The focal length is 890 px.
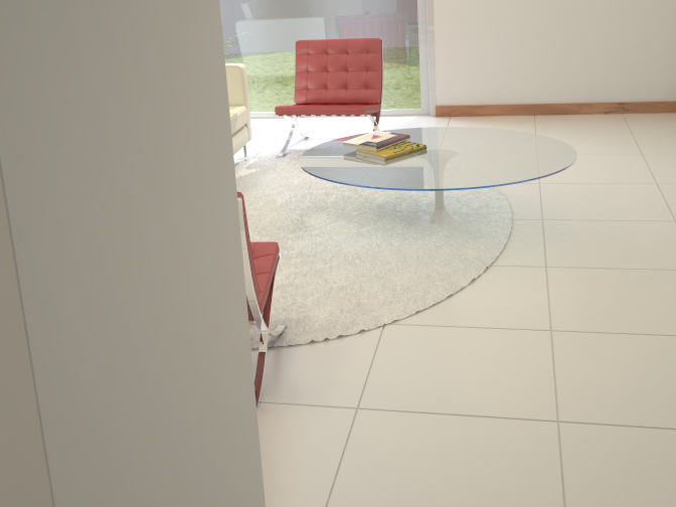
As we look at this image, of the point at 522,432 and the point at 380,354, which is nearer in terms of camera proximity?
the point at 522,432

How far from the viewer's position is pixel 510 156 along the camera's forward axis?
16.0ft

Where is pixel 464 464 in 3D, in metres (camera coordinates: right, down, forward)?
(0.40, 0.67, 2.99)

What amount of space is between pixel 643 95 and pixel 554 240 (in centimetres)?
313

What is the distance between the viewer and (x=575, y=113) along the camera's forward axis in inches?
294

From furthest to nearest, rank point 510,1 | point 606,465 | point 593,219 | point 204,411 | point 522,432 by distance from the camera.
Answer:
point 510,1
point 593,219
point 522,432
point 606,465
point 204,411

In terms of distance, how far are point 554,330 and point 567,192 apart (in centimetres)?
191

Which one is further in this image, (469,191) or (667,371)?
(469,191)

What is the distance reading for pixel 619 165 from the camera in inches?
237

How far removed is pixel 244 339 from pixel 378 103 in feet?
16.7

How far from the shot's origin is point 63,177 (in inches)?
44.1

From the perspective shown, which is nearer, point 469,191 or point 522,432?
point 522,432

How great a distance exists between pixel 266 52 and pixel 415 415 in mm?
5248

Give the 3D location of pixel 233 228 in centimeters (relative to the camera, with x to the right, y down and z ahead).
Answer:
(-21, -5, 181)

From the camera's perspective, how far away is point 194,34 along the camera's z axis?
5.11ft

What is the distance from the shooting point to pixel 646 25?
23.4 ft

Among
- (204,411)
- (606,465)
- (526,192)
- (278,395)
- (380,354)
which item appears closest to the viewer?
(204,411)

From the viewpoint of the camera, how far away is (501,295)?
4184mm

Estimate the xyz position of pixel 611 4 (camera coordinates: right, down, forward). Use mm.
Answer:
(2199, -2002, 7110)

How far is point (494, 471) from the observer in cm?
294

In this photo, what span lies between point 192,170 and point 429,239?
3.39m

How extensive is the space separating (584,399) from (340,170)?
198 cm

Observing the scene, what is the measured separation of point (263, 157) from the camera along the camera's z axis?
672 centimetres
